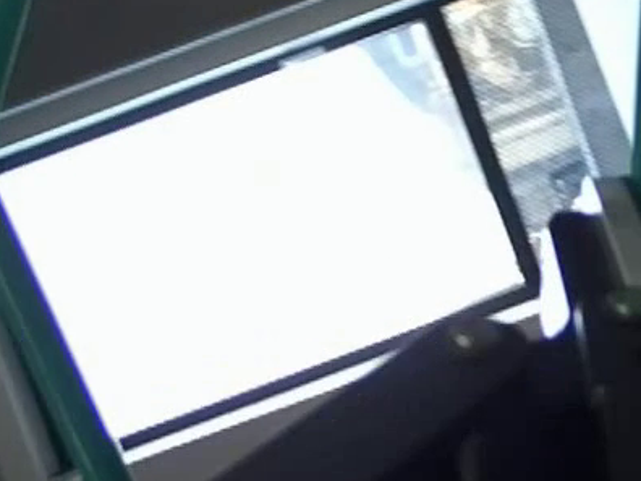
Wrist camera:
[INFO] lens-to-pixel 47,447 distance: 371 centimeters
[INFO] est. distance pixel 407,222 to pixel 528,60: 67 centimeters
[INFO] pixel 407,222 distance from viewpoint: 367 centimeters
[INFO] pixel 23,144 z-depth: 365 centimeters
